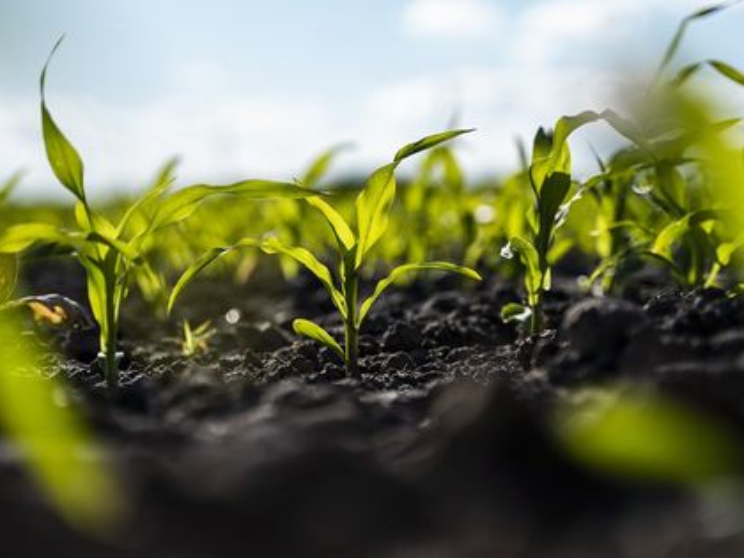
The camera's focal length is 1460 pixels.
<question>Camera distance of the young maize plant at pixel x=117, y=238?</question>
<answer>29.9 in</answer>
<question>What's the distance from my viewpoint to the green leaf at pixel x=241, y=188?</question>
<answer>28.7 in</answer>
<question>Are the camera and point x=502, y=470 separated by more than 43 in?</question>
<answer>no</answer>
<question>Which of point x=75, y=349 and the sprout at pixel x=346, y=254 is the camera farther from?</question>
<answer>point x=75, y=349</answer>
<question>In this picture, how far from the camera is the plant stem at pixel x=110, y=335?</question>
<answer>29.9 in</answer>
<question>Could you estimate how far point x=475, y=415 is from the camera?</question>
<answer>22.4 in</answer>
<question>distance from the green leaf at pixel x=241, y=188 to the sprout at pixel x=346, y=254?</question>
<answer>3.5 in</answer>
<question>Roughly how far is the young maize plant at pixel x=117, y=238 from the plant stem at pixel x=110, y=335 in the actual scene?</question>
<answer>2.0 in</answer>
